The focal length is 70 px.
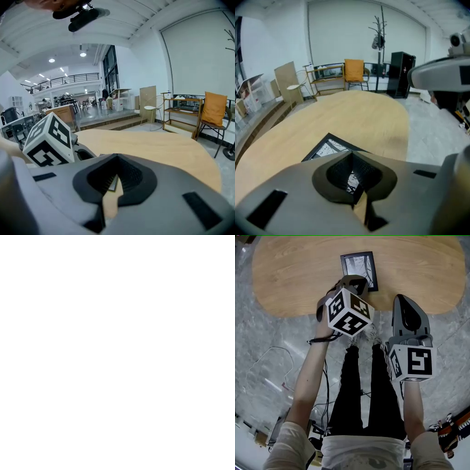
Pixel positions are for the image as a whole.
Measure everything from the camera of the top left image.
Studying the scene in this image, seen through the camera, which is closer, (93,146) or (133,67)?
(93,146)

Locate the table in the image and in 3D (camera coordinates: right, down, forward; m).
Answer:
(161, 147), at (0.241, 0.162, 0.322)

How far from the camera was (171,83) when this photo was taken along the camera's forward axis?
1.320 metres

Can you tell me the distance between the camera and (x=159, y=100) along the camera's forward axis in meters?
1.610

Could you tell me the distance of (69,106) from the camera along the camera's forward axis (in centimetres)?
133.3

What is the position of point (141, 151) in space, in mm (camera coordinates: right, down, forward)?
(121, 174, 323)

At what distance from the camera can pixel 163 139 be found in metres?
0.387

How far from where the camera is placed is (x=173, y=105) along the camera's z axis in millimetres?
1490

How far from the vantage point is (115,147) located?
38.1 centimetres

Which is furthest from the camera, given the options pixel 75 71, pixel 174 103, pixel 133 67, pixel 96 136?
pixel 75 71

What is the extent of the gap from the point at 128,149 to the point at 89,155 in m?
0.225

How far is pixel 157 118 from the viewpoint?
1.791m

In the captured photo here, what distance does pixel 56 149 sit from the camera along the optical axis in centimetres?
7.5

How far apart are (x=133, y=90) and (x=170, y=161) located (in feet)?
8.474

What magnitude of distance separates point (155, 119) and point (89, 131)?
5.990 ft

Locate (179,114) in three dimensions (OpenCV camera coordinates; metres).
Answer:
(1.349, -0.083, 1.227)

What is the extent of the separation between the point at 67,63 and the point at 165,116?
836.2 cm
